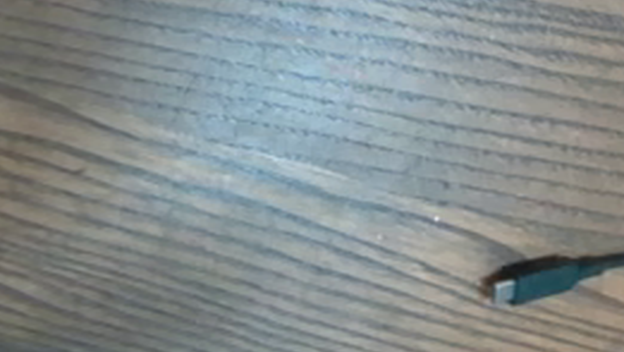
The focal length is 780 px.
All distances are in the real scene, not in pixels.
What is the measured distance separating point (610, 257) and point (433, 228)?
6.5 cm

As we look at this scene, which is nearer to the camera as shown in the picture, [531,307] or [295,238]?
[295,238]

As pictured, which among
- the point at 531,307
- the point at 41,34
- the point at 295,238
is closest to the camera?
the point at 41,34

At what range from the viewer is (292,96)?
0.235 metres

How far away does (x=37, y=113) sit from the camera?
21.7 cm

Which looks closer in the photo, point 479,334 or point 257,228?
point 257,228

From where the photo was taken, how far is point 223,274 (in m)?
0.233

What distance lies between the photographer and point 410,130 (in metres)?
0.244

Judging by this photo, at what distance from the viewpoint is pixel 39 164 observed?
218mm

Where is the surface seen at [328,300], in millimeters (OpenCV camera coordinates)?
(5, 39, 242)

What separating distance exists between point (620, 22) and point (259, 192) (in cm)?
12.9

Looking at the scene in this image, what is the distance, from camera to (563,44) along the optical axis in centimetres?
25.4

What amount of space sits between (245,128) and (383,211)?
5.1 cm

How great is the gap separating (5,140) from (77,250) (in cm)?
3.7

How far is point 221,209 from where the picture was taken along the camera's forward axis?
232mm

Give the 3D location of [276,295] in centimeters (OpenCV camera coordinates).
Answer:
(-1.1, 3.7, 23.7)

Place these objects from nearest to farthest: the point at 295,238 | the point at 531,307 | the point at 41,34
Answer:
the point at 41,34
the point at 295,238
the point at 531,307

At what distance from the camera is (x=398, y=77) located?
9.53 inches

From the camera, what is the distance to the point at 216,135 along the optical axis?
0.754 ft

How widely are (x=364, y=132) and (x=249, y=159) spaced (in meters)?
0.036

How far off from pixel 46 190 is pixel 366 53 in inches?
4.03

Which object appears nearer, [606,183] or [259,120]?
[259,120]

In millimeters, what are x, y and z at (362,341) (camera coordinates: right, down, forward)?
(16, 53, 245)
